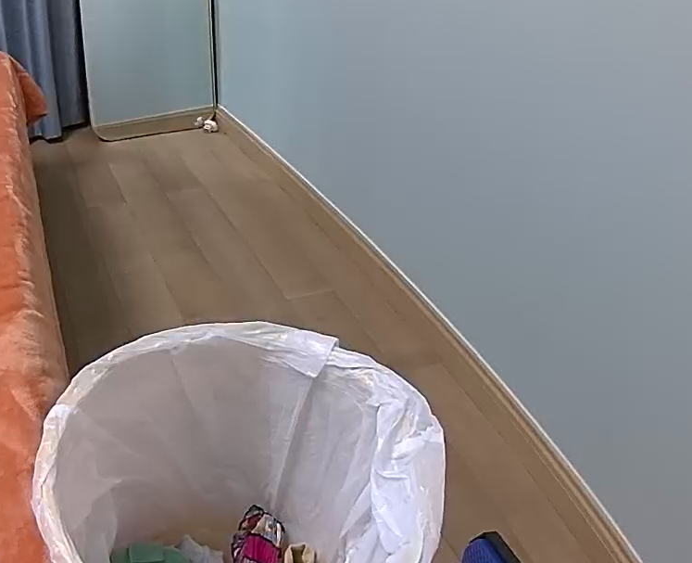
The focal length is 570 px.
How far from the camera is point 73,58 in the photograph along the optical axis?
1.835 metres

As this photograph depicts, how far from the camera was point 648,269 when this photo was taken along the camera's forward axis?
2.590 feet

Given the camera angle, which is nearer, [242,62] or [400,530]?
[400,530]

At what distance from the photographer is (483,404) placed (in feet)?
3.710

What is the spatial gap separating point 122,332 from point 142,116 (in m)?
1.266

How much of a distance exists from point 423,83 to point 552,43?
1.153 feet

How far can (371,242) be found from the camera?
1.453 meters

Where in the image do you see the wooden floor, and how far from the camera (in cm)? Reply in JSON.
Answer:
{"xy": [229, 245], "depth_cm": 148.3}

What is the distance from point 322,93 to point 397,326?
0.666 metres

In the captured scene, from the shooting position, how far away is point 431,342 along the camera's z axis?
1.265 meters

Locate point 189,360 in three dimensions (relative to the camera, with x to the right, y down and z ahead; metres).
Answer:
(-0.116, 0.058, 0.414)

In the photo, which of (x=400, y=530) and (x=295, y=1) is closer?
(x=400, y=530)

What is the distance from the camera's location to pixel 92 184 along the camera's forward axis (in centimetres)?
168.3

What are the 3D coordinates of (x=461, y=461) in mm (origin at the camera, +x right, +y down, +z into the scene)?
(223, 322, 1019)

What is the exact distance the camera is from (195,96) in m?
2.171

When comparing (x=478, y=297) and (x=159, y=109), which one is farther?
(x=159, y=109)

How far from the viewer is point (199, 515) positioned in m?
0.486

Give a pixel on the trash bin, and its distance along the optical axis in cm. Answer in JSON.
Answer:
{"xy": [238, 505], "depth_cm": 50.0}

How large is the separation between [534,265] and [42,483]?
0.898m
